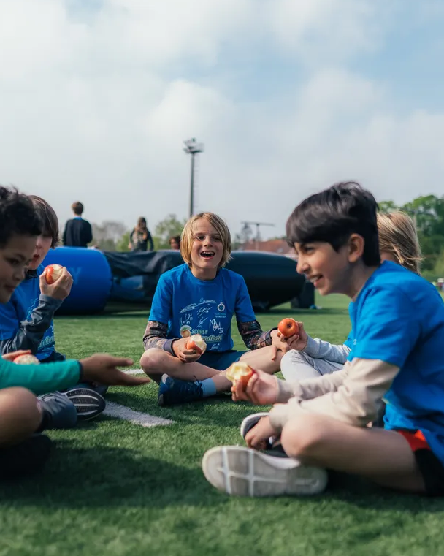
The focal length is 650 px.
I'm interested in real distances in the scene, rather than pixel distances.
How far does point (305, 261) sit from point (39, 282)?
1.89 meters

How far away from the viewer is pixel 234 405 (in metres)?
3.80

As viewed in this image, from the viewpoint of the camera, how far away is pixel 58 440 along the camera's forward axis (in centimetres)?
288

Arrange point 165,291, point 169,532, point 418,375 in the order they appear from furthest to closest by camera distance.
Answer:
point 165,291 → point 418,375 → point 169,532

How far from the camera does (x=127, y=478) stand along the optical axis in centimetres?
230

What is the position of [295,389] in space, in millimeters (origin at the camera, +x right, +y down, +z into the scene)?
(272, 412, 2419)

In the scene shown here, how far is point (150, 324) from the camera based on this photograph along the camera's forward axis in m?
4.13

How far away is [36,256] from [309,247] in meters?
1.74

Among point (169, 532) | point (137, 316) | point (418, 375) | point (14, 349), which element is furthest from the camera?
point (137, 316)

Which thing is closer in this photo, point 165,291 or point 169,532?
point 169,532

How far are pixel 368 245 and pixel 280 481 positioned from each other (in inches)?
33.3

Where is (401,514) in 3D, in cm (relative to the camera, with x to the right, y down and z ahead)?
(55, 72, 201)

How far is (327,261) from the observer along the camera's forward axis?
2.24 metres

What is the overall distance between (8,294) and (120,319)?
26.3ft

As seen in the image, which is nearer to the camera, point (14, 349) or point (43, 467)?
point (43, 467)

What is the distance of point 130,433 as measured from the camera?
3036 millimetres

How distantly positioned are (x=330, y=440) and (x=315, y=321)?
9.12 m

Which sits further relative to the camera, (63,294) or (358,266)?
(63,294)

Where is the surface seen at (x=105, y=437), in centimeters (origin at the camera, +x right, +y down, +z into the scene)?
(-53, 73, 295)

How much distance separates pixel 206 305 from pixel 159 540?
2.51m

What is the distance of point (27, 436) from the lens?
7.21 ft

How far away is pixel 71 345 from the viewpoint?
651cm

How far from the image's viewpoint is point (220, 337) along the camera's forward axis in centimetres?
429
